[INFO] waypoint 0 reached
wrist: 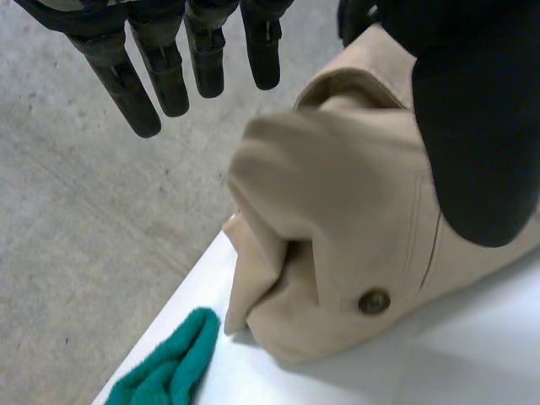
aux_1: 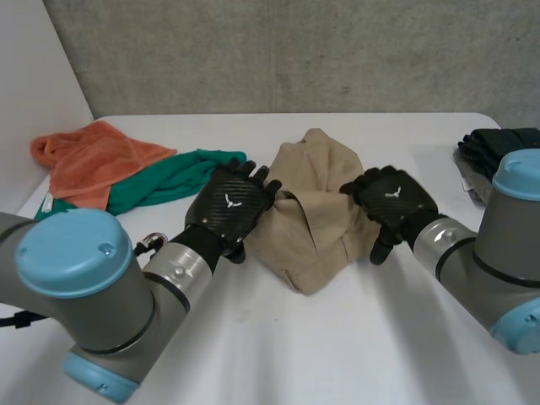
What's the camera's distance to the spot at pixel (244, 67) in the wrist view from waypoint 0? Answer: 32.3 inches.
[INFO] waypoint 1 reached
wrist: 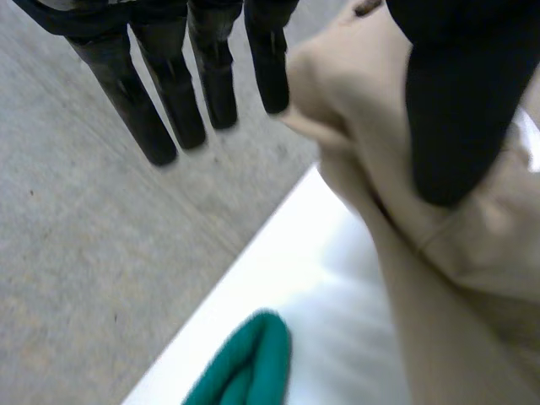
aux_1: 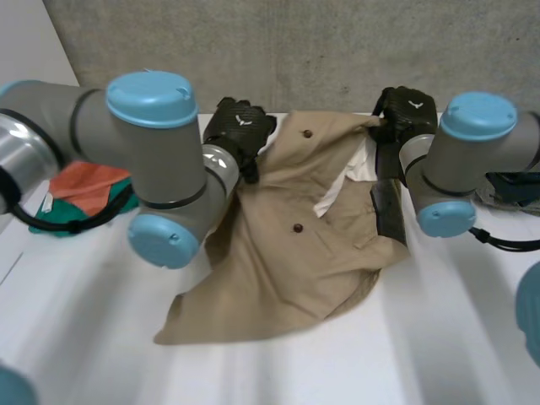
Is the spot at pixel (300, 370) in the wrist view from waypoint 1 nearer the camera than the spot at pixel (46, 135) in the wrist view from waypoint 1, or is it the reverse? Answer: The spot at pixel (300, 370) in the wrist view from waypoint 1.
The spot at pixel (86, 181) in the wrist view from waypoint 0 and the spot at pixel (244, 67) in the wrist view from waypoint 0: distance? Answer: 18.1 inches.
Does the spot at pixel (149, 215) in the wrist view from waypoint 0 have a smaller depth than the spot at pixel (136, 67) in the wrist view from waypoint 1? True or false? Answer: False.
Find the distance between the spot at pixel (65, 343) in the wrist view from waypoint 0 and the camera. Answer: 22.0 inches.
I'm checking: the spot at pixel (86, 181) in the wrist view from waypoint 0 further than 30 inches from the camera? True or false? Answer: False.
